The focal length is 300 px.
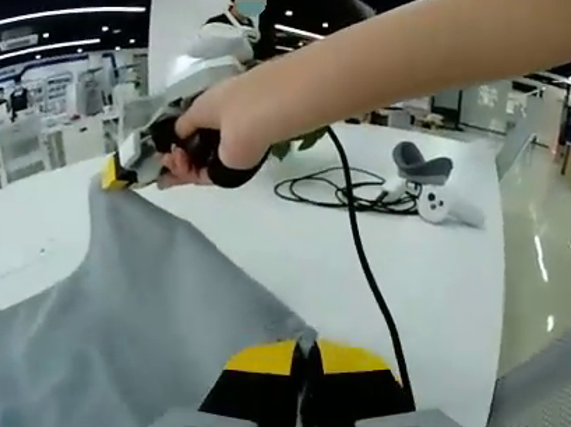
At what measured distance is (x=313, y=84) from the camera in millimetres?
147

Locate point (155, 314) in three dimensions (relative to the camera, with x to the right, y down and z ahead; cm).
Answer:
(-12.6, 9.6, 25.4)

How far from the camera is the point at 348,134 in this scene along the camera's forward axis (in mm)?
1295

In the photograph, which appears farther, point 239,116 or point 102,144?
point 102,144

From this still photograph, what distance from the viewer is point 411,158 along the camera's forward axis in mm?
716

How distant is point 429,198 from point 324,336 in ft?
1.195

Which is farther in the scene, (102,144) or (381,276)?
(102,144)

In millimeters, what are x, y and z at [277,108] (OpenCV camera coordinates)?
(-6, -59, 161)

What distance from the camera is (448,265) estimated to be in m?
0.374

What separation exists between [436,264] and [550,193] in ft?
14.786

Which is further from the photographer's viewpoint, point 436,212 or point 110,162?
point 436,212

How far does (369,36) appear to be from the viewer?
0.413 ft

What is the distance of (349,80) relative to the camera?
0.454ft

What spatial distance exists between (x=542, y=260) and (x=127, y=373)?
2.751 metres

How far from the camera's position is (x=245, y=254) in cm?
40.4

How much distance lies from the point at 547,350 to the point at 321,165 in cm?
70.3

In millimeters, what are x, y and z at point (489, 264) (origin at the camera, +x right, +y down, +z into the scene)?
(309, 81, 371)

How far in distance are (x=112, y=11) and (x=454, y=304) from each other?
20.380ft

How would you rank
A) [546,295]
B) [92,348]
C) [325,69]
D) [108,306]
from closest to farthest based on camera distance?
[325,69] → [92,348] → [108,306] → [546,295]

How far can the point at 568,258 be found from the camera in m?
1.711

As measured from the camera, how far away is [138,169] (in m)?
0.232

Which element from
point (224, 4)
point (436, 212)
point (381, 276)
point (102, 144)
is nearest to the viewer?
point (381, 276)

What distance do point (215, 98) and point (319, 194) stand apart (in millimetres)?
440
